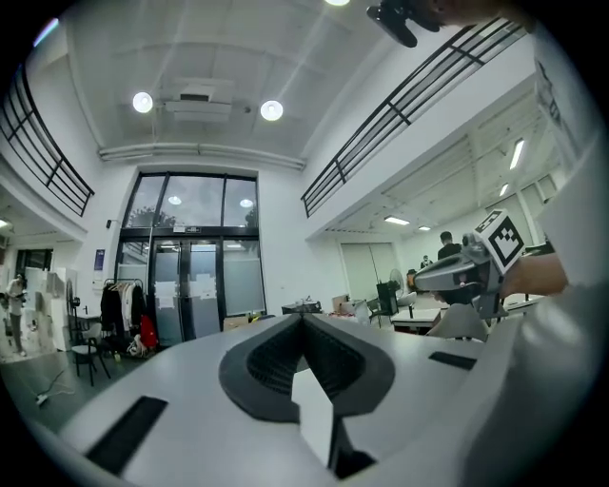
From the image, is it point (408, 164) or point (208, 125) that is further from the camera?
point (208, 125)

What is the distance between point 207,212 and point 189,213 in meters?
0.46

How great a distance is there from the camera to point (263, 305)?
314.8 centimetres

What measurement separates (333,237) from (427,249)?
454.0 centimetres

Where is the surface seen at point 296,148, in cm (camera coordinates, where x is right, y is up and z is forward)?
(-11.2, 315.1, 423.4)

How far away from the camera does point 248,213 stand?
3713mm

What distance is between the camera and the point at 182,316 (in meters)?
2.28

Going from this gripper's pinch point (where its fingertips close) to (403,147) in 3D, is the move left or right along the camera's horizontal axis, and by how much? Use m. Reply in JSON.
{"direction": "right", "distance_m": 1.378}

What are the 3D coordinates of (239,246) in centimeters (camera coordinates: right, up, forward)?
(-146.6, -7.0, 332.8)

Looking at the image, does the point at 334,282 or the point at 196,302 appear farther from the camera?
the point at 334,282

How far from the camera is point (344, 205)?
252.4 centimetres

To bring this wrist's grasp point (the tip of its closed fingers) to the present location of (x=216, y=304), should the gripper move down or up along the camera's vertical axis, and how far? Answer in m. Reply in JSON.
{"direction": "down", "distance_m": 1.254}

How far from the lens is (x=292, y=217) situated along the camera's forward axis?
3.92 metres

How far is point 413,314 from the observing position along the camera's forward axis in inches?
61.85

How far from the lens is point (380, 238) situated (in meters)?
5.51

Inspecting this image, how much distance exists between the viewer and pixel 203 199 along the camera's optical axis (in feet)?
10.65

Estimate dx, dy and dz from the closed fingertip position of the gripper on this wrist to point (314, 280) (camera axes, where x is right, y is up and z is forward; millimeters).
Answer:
(368, -878, 3497)

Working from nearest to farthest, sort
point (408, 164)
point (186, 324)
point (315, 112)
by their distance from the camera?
point (408, 164)
point (186, 324)
point (315, 112)

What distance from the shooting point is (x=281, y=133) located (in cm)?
389.1

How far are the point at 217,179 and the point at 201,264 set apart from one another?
246.2cm

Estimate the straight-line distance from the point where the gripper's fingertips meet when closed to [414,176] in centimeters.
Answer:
313.4

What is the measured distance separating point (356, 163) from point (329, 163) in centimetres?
79.6

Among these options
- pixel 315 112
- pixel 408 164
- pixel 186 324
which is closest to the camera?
pixel 408 164

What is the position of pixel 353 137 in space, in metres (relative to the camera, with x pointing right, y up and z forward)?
(1.066, 2.122, 2.368)

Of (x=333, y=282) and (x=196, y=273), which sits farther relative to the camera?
(x=333, y=282)

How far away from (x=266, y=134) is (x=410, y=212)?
4981 millimetres

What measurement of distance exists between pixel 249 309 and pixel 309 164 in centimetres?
436.7
